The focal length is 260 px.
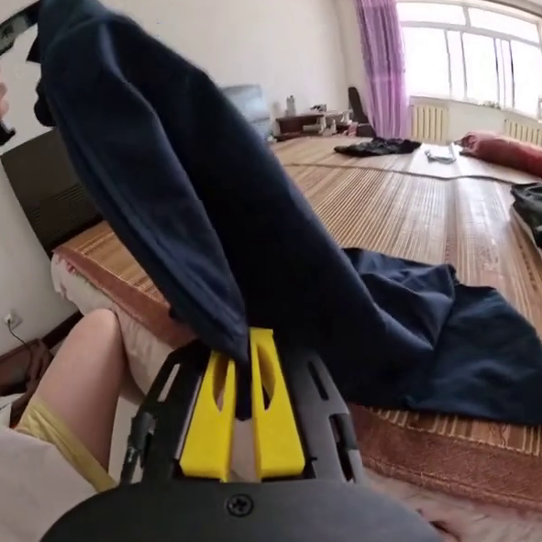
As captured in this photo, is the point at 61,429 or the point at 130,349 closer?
the point at 61,429

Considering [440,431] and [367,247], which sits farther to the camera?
[367,247]

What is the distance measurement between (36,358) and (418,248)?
2.21 meters

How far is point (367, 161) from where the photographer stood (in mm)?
1473

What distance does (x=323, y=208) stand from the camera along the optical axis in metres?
1.00

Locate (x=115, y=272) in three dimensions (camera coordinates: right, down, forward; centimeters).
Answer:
(-57.7, -0.4, 85.9)

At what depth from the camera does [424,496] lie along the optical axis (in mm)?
228

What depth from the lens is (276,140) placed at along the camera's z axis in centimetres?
282.7

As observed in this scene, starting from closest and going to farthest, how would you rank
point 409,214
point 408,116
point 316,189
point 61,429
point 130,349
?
point 61,429
point 130,349
point 409,214
point 316,189
point 408,116

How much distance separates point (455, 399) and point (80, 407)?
741 millimetres

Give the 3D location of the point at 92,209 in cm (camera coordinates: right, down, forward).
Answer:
(-128.2, -48.0, 159.4)

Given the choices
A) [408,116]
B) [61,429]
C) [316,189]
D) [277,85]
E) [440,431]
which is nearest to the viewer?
[440,431]

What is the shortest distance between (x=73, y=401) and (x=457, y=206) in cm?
134.0

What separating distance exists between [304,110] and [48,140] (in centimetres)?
319.2

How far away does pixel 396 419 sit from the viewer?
0.33 meters

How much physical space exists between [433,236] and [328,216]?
367 mm

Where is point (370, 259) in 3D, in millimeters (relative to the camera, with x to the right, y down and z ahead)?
(243, -30, 619)

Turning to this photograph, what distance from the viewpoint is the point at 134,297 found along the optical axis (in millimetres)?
704

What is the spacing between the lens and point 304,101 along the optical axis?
11.091 feet

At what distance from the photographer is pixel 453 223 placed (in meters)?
0.76

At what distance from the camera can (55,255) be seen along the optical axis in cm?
128.4

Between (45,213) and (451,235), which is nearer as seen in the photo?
(451,235)

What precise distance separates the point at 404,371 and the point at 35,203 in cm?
209.3
